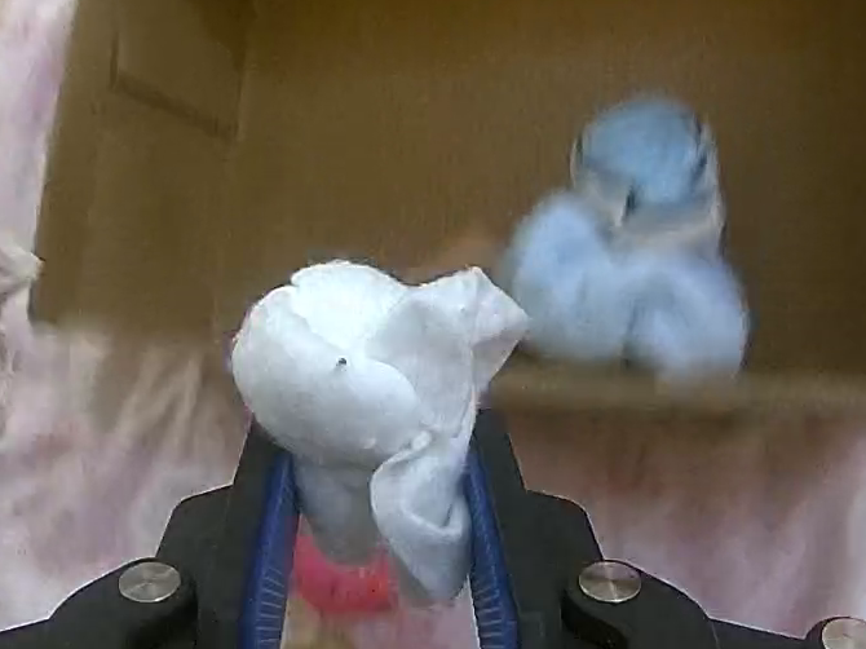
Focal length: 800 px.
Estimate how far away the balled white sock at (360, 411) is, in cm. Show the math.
Physical size: about 3.4 cm
Edges: (235, 381), (472, 438)
Apparent size = sqrt((472 - 235)^2 + (438 - 381)^2) = 244 px
Distance from the camera = focal length * physical size / apparent size = 800 * 3.4 / 244 = 11.1 cm
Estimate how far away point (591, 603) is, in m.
0.074
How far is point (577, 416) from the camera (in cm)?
25.5
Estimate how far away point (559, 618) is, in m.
0.075
